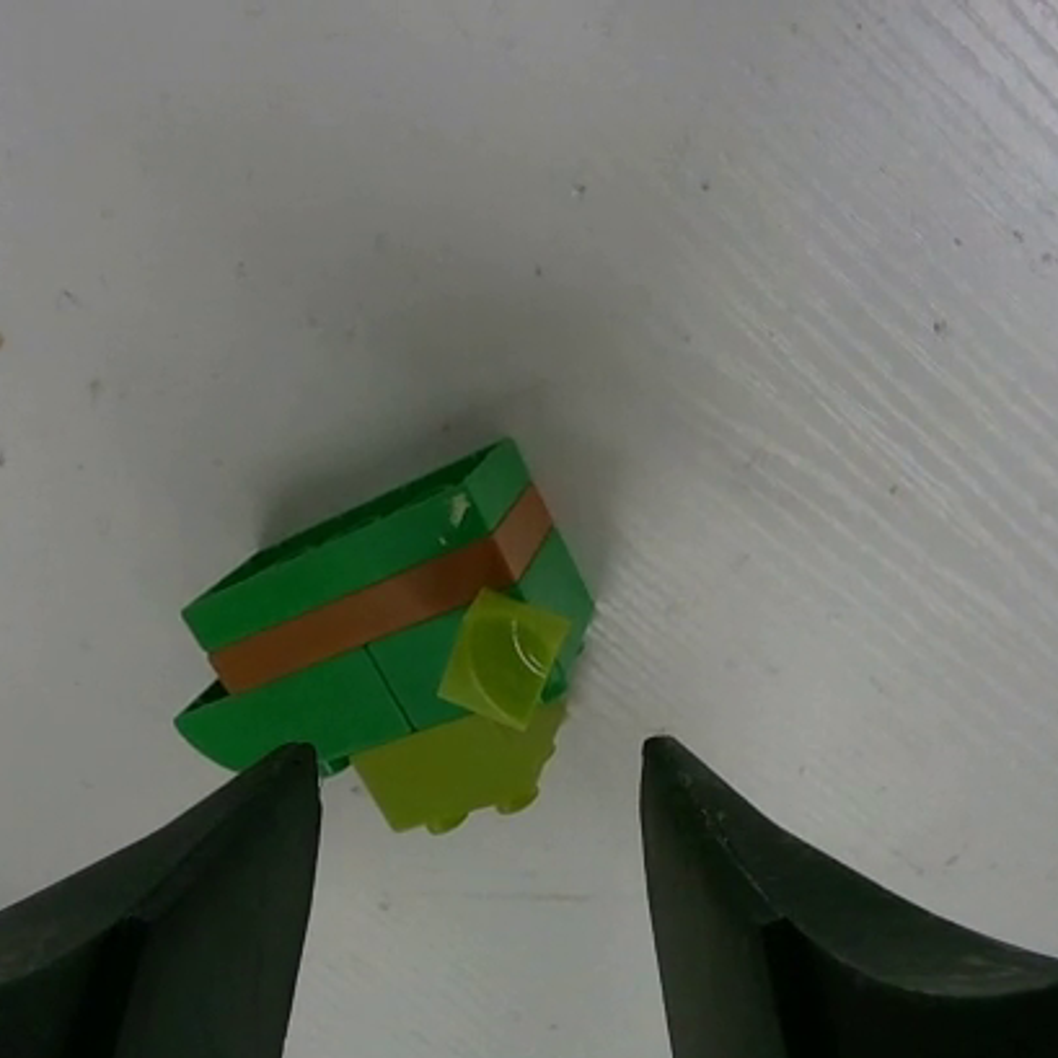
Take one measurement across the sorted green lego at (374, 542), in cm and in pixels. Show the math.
True size ≈ 6.9 cm
Edges: (191, 626), (527, 473)
Size in the image = √((527 − 191)² + (626 − 473)²) = 369 px
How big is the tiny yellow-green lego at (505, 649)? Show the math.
True size ≈ 2.0 cm
Edges: (481, 716), (522, 604)
Size in the image = √((522 − 481)² + (716 − 604)²) = 119 px
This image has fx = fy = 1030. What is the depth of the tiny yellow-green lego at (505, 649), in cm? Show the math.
Depth = focal length × true size ÷ size in the image = 1030 × 2.0 ÷ 119 = 17.3 cm
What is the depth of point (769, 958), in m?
0.074
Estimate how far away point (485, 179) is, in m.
0.175
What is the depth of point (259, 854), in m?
0.114
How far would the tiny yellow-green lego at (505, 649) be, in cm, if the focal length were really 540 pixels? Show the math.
Depth = focal length × true size ÷ size in the image = 540 × 2.0 ÷ 119 = 9.1 cm
